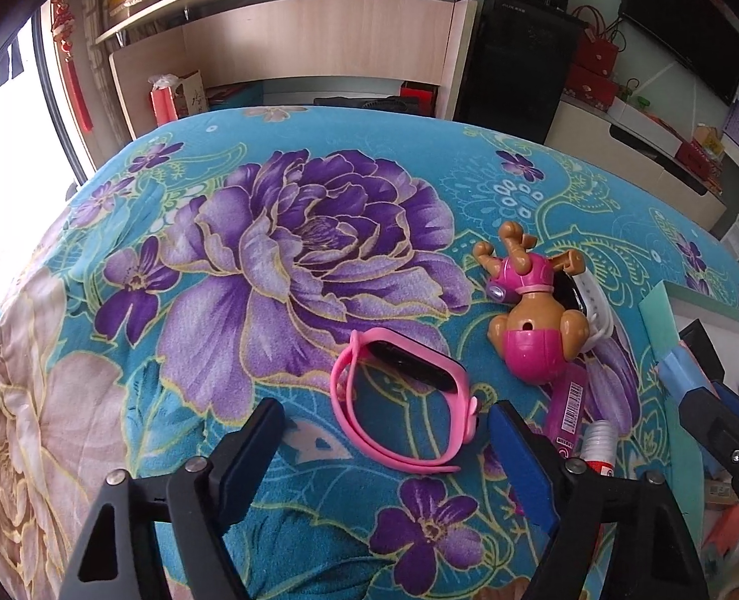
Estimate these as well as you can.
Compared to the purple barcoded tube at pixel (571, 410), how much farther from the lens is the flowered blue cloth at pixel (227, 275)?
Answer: That's about 45 mm.
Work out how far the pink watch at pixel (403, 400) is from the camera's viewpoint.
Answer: Roughly 125 mm from the viewpoint.
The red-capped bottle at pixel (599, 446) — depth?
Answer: 100 mm or so.
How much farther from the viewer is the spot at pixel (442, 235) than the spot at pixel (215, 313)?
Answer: by 39 mm
